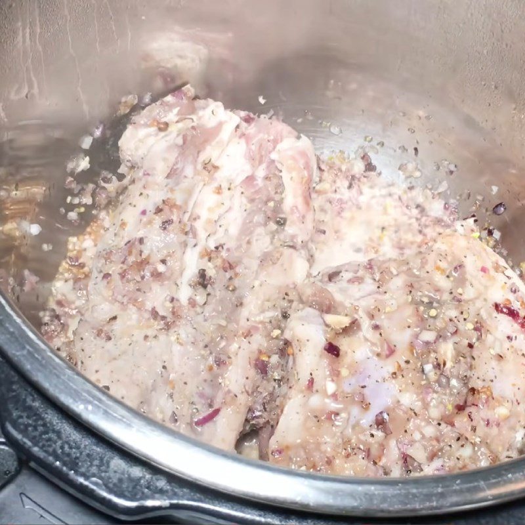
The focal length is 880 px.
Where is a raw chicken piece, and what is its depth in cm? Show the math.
Position in the image: (191, 266)
Edge pixels: (154, 416), (228, 111)
Apparent size = sqrt((228 - 154)^2 + (416 - 111)^2) = 314 px
Physical size: about 11.5 cm
Distance = focal length * physical size / apparent size = 880 * 11.5 / 314 = 32.2 cm
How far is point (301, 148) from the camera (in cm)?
34.7
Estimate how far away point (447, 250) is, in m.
0.337
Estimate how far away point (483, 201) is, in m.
0.378
